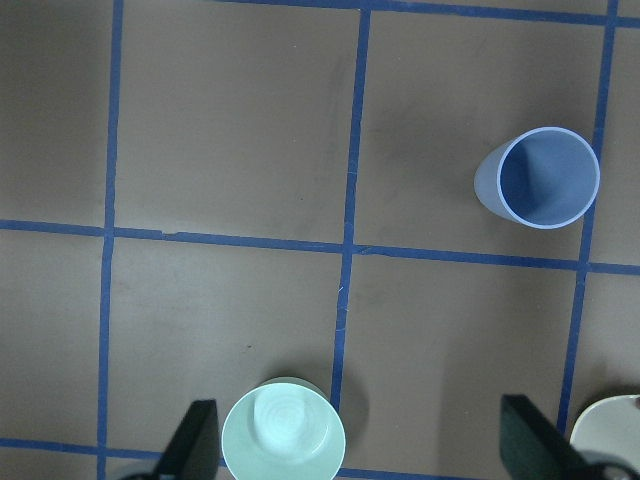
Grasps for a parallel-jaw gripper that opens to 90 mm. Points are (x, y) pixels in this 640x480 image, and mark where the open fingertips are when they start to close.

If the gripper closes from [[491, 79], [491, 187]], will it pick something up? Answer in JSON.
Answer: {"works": false, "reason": "finger_hits_object"}

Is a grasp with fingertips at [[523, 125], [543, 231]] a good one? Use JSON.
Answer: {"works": true}

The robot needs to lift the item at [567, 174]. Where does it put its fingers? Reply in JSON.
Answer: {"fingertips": [[531, 124], [535, 233]]}

